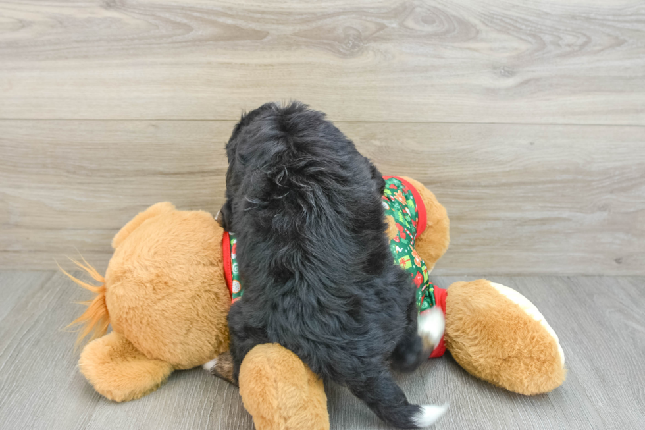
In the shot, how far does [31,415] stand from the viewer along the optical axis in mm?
667

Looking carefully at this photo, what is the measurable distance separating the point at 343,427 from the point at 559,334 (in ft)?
1.61

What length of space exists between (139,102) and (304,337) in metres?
0.61

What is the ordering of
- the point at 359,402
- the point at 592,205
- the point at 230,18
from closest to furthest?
the point at 359,402 → the point at 230,18 → the point at 592,205

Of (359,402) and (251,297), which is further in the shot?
(359,402)

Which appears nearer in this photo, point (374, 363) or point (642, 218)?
point (374, 363)

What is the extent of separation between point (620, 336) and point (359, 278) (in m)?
0.62

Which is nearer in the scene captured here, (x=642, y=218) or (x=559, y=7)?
(x=559, y=7)

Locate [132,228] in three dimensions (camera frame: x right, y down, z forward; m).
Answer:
(-0.36, 0.03, 0.81)

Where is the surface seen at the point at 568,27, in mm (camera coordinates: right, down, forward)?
(476, -362, 833)

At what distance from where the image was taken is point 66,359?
0.77 metres

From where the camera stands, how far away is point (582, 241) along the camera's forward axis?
3.30ft

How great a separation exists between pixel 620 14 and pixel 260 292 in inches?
33.8

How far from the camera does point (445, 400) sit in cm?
70

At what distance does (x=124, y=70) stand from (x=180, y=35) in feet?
0.44

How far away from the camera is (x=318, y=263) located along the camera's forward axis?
21.5 inches

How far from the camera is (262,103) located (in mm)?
865

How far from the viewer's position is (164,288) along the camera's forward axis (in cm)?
68

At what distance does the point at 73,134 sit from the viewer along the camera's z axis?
894mm

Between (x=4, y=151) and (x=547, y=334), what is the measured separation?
1.10m

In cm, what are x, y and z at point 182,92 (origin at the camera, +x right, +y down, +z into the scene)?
(-28, -24, 86)

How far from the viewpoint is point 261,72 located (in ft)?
2.78

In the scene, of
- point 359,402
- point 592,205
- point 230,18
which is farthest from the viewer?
point 592,205
